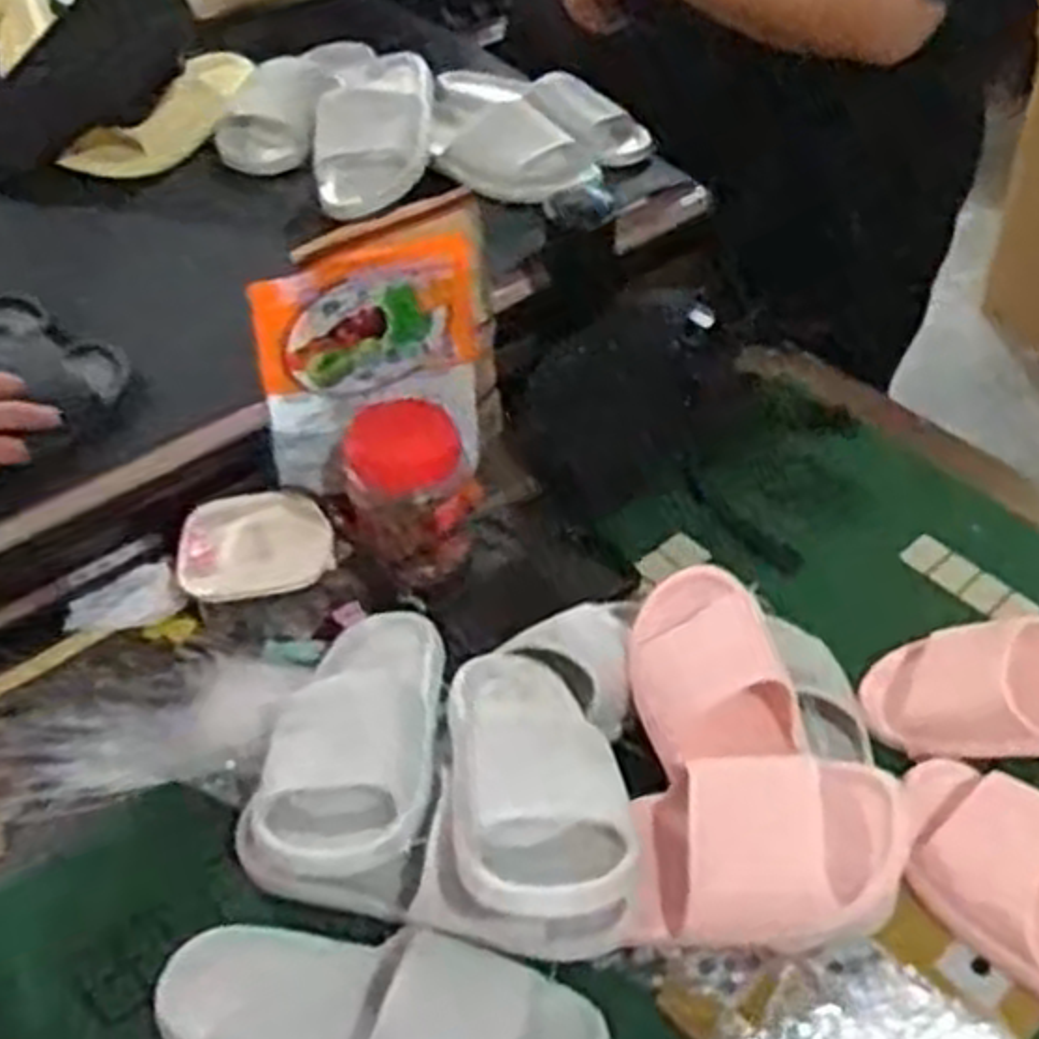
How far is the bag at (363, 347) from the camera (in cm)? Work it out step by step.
Opposite edges: (334, 255), (332, 495)
Physical span ≈ 19.6 cm
Span in pixels = √((334 − 332)² + (495 − 255)²) = 240 px
Focal length ≈ 1290 px
Depth = focal length × physical span / span in pixels = 1290 × 19.6 / 240 = 105.4 cm
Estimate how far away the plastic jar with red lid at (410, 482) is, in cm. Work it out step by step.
Opposite edges: (410, 396), (410, 590)
Physical span ≈ 15.4 cm
Span in pixels = 590 − 396 = 194 px
Depth = focal length × physical span / span in pixels = 1290 × 15.4 / 194 = 102.4 cm
